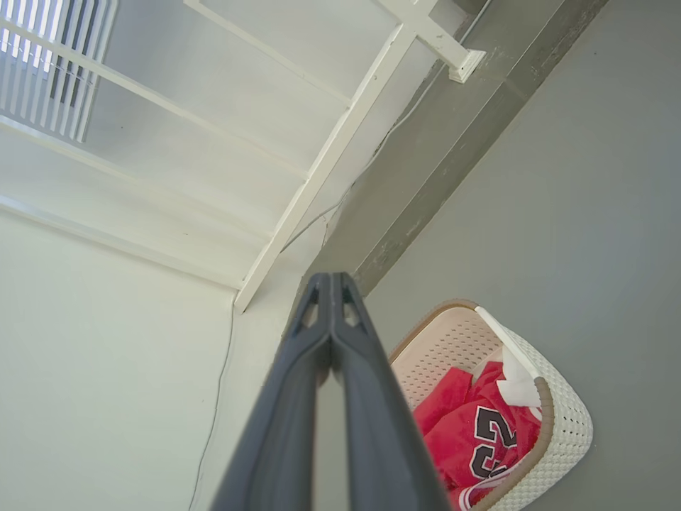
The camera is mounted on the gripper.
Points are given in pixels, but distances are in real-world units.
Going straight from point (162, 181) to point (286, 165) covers four hundred fifty-nine millimetres.
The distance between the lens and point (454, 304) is four hundred eighty-eight millimetres.
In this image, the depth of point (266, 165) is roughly one thousand eighty-five millimetres.
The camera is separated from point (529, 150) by six hundred sixty-two millimetres.
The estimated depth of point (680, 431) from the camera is three hundred sixty-one millimetres.
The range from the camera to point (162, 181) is one thousand forty millimetres.
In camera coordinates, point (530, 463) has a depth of three hundred twenty-four millimetres.
